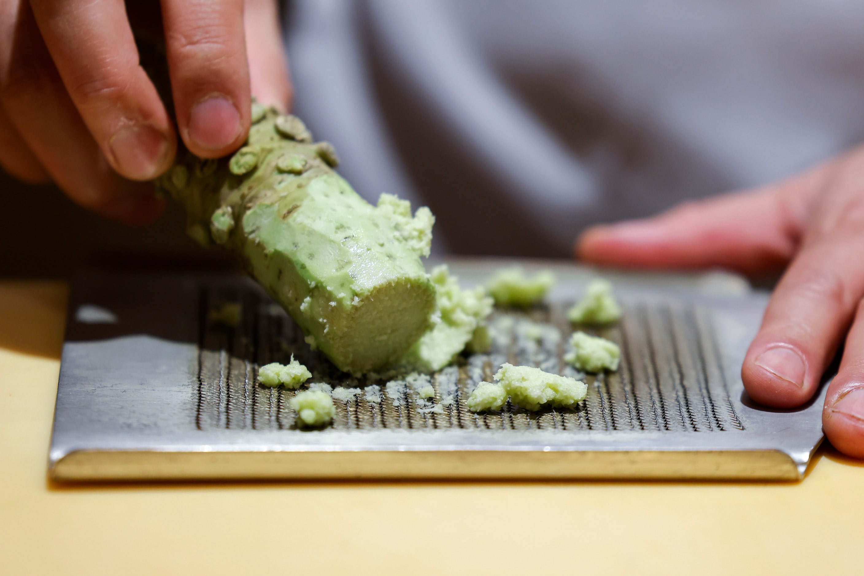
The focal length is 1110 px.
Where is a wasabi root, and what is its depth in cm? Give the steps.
Pixel: (314, 240)
Edges: (182, 149), (421, 333)
Size in pixels = √((421 − 182)² + (333 − 149)²) = 302 px
Real size ≈ 5.8 cm
Depth = focal length × real size / size in pixels = 1110 × 5.8 / 302 = 21.3 cm
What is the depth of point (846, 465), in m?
0.203
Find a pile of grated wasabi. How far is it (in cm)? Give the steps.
Pixel: (527, 389)
Edges: (471, 394), (588, 387)
Size in pixels = √((588 − 471)² + (394 − 387)²) = 117 px
Real size ≈ 2.2 cm
Depth = focal length × real size / size in pixels = 1110 × 2.2 / 117 = 20.9 cm
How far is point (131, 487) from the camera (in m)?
0.189
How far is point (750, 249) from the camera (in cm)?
31.1
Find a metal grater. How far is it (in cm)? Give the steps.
Pixel: (251, 430)
Edges: (59, 389), (822, 394)
Size in pixels = √((822 − 59)² + (394 − 389)²) = 763 px
Real size ≈ 14.4 cm
Depth = focal length × real size / size in pixels = 1110 × 14.4 / 763 = 20.9 cm
